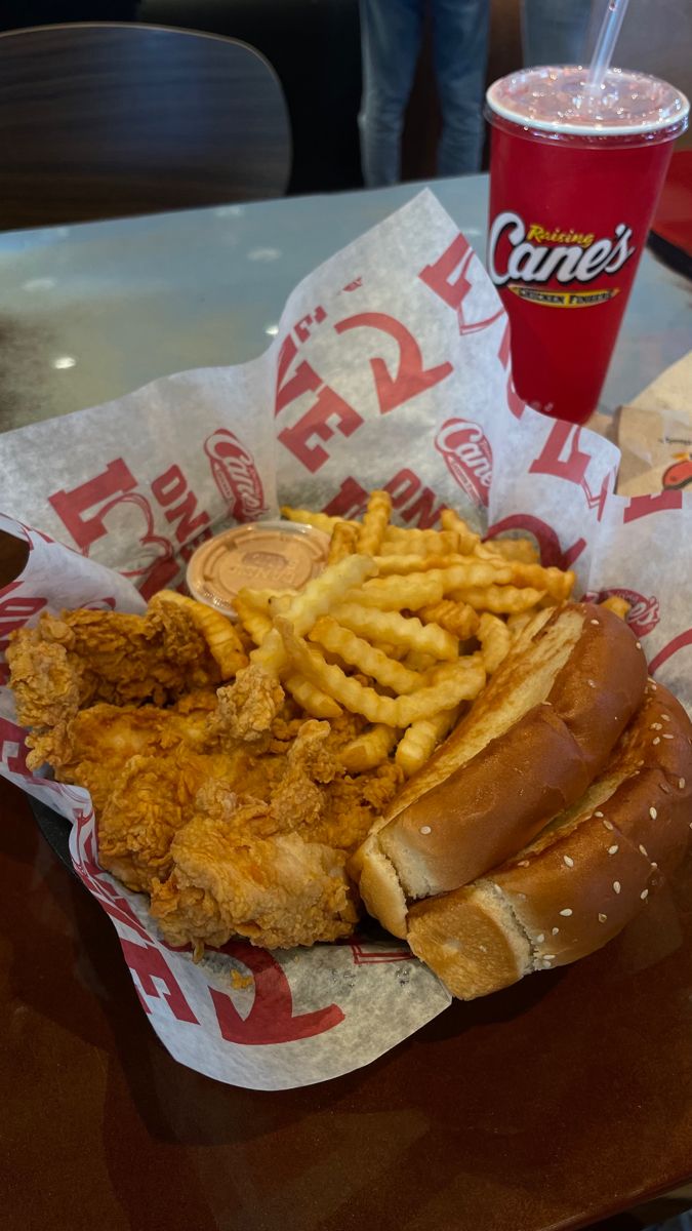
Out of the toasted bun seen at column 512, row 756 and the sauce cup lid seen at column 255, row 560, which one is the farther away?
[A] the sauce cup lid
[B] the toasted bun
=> A
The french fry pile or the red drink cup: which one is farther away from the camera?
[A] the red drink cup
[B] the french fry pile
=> A
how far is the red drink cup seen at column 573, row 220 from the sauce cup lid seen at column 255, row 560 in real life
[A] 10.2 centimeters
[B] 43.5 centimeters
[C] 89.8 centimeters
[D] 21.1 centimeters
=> D
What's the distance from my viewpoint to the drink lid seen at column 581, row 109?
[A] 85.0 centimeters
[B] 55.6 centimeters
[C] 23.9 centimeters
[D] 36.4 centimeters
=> B
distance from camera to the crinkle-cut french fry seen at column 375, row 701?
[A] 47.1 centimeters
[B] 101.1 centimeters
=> A
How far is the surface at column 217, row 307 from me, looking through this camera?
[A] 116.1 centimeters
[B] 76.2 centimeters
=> B
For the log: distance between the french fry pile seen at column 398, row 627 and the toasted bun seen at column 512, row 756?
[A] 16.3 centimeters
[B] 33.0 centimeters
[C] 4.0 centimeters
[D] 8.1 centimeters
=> D
